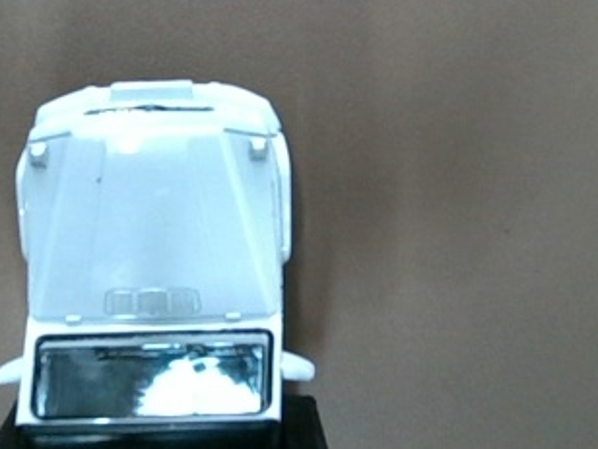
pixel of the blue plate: Blue plate not visible.
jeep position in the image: 156,243
